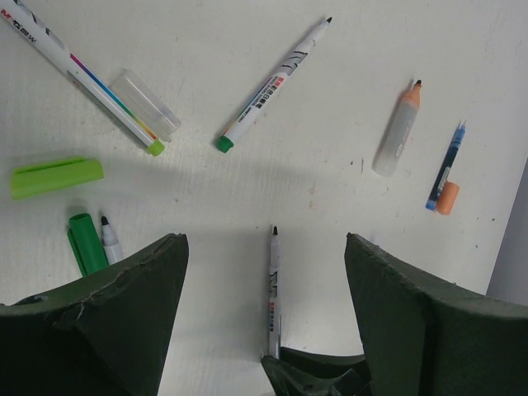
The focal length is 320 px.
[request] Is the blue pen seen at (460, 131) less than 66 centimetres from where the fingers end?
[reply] yep
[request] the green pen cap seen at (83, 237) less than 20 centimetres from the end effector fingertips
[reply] yep
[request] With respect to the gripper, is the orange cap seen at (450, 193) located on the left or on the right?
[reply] right
